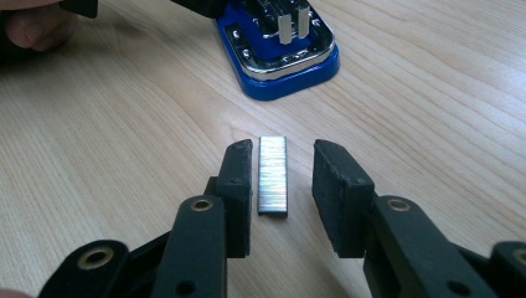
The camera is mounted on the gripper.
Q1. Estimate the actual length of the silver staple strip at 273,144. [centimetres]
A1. About 3 cm, I think.

